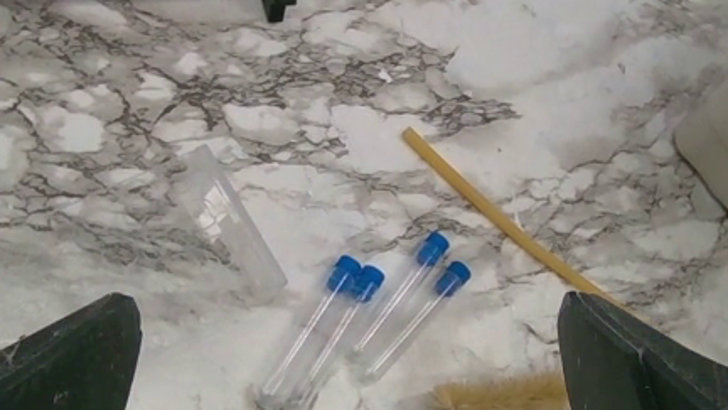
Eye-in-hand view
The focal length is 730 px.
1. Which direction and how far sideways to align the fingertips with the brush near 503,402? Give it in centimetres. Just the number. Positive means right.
7.0
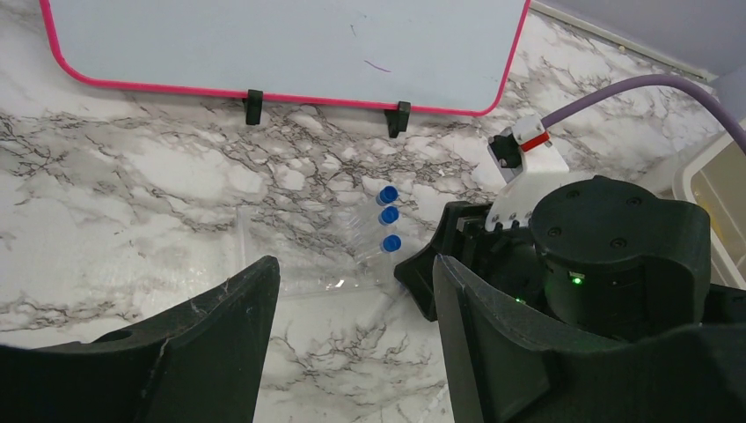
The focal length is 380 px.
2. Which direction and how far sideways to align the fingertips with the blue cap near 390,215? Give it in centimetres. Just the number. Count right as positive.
1.9
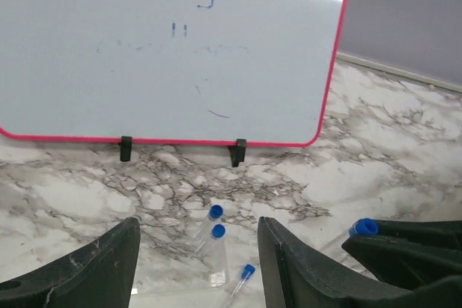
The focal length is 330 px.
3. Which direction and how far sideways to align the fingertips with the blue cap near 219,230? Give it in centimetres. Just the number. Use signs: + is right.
1.1
